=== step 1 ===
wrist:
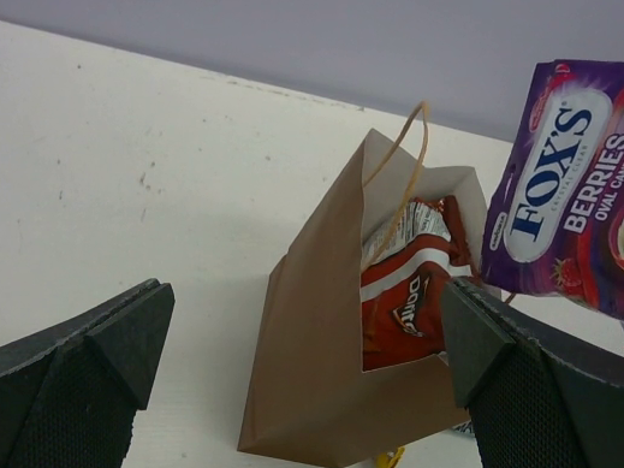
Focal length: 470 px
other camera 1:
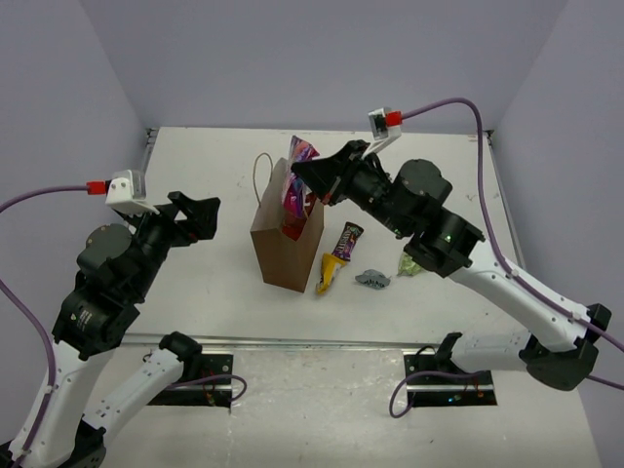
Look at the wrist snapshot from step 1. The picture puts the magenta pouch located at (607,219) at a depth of 9 inches.
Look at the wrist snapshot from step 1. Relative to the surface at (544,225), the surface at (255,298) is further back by 13 inches.
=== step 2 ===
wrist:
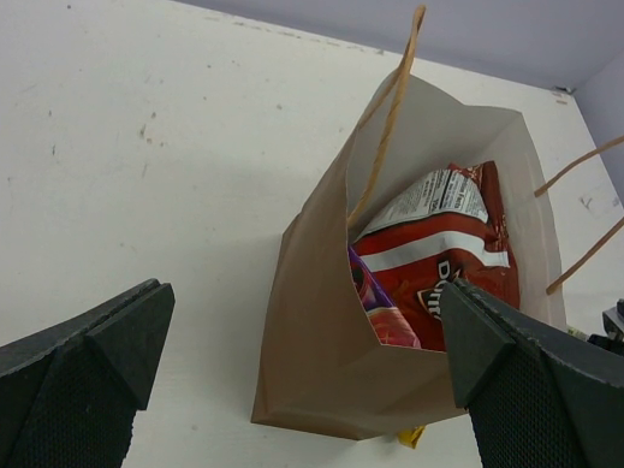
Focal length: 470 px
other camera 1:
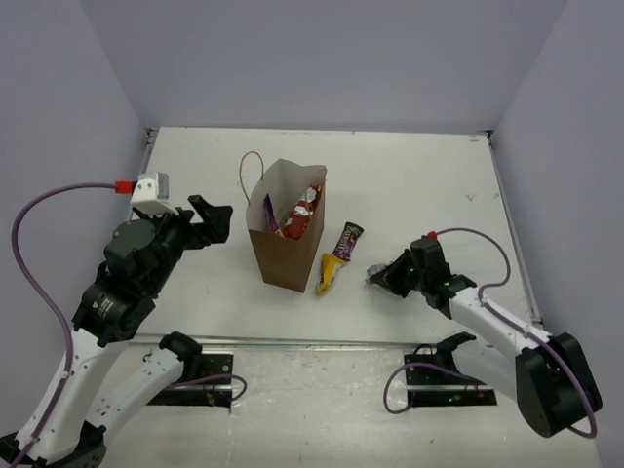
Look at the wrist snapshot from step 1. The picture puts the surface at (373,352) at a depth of 15 inches.
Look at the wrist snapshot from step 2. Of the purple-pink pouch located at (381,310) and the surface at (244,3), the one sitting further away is the surface at (244,3).
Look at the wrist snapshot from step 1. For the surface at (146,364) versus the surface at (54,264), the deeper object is the surface at (54,264).
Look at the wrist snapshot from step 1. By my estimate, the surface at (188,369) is 19 inches from the camera.
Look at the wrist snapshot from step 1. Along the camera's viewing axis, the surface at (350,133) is 31 inches out.
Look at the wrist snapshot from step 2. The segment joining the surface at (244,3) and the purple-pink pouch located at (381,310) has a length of 22 inches.
